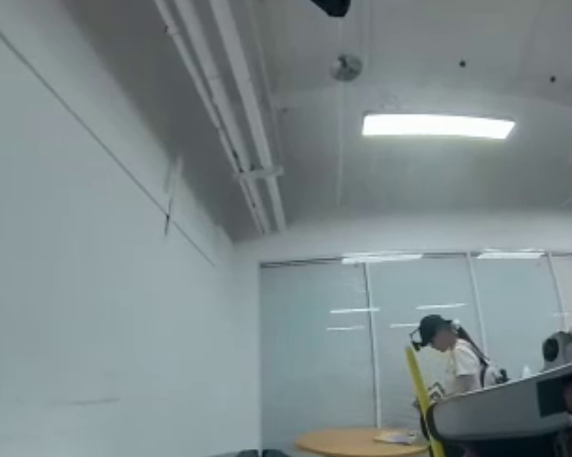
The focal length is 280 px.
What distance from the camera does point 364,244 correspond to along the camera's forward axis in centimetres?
288.0

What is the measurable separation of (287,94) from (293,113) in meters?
0.21

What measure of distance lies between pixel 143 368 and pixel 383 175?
3063 millimetres

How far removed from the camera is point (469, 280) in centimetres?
259.3

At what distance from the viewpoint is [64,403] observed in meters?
0.65

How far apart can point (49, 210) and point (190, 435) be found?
4.852ft

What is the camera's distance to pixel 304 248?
2.92 metres

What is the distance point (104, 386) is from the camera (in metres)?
0.86

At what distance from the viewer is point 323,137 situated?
3071 mm

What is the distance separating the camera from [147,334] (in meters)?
1.23

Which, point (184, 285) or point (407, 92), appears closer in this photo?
point (184, 285)

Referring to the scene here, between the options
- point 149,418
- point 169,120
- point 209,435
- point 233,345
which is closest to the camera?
point 149,418

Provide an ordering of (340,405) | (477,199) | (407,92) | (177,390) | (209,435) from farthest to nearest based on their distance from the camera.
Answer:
(477,199) → (407,92) → (340,405) → (209,435) → (177,390)

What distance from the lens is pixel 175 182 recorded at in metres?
1.86

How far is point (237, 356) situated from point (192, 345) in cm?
84.9

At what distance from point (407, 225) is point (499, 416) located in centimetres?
306.1

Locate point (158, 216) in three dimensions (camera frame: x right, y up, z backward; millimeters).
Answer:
(-727, 96, -1576)

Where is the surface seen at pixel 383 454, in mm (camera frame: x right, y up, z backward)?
(568, -1167, -1161)

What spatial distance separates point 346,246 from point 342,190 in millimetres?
684

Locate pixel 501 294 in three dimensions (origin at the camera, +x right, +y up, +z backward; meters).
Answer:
(2.185, -0.528, -2.473)

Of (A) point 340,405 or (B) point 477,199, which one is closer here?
(A) point 340,405

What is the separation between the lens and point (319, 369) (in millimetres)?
2302

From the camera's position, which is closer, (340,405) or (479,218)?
(340,405)
